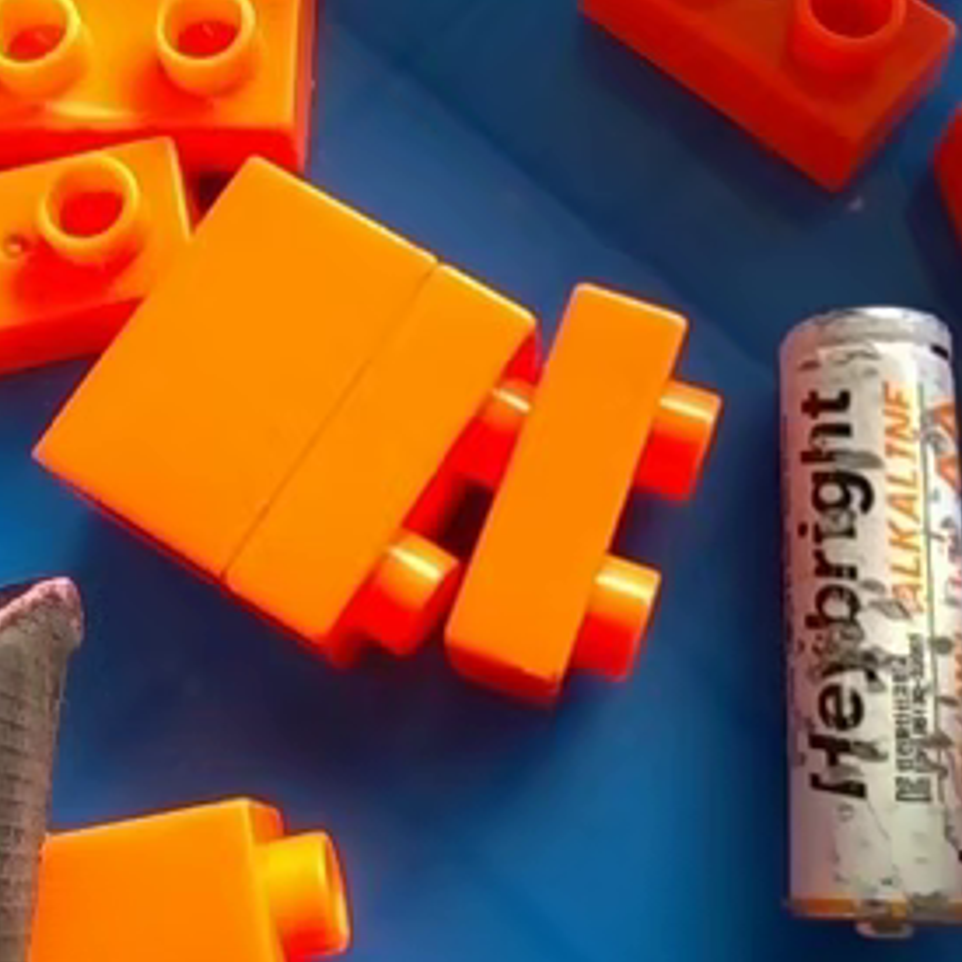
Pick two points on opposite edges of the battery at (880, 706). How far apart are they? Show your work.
True size ≈ 4.9 cm
Edge pixels: (874, 309), (884, 935)
Apparent size = sqrt((884 - 874)^2 + (935 - 309)^2) = 626 px
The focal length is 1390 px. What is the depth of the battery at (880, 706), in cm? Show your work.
Distance from the camera = focal length * true size / apparent size = 1390 * 4.9 / 626 = 10.9 cm
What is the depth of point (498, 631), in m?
0.104
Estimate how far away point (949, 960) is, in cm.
10.8
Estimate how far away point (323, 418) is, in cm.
10.9
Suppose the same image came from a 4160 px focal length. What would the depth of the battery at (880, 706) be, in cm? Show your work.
Distance from the camera = focal length * true size / apparent size = 4160 * 4.9 / 626 = 32.6 cm
